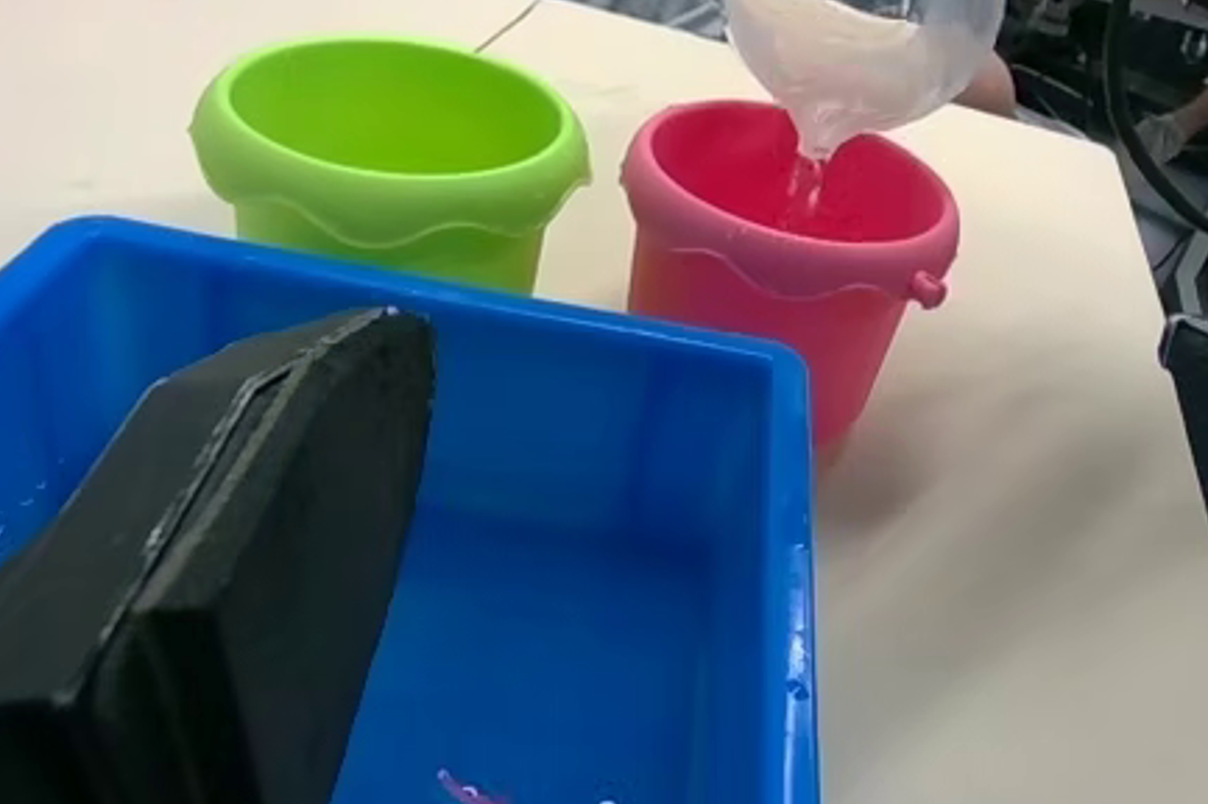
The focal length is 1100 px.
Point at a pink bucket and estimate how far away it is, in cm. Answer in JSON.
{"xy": [824, 274], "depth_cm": 31.4}
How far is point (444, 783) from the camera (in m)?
0.227
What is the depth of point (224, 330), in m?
0.283
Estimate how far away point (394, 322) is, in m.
0.092
